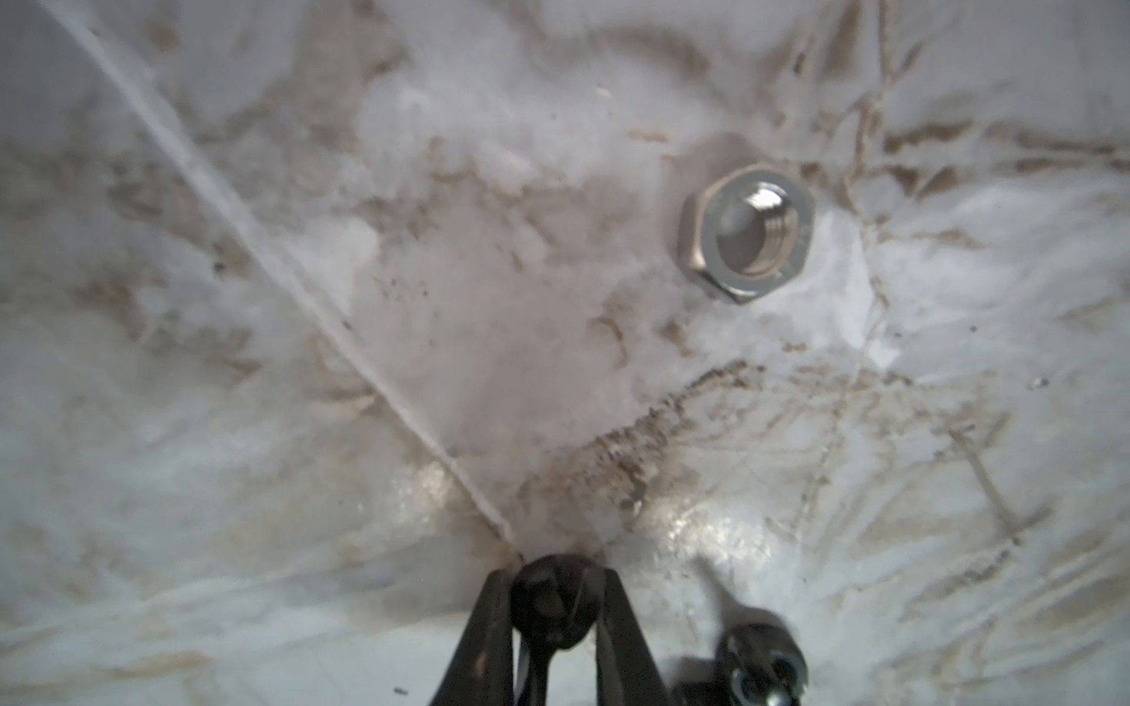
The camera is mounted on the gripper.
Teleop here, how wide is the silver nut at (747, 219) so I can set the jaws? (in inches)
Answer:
0.9 in
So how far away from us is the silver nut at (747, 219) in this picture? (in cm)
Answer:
7.7 cm
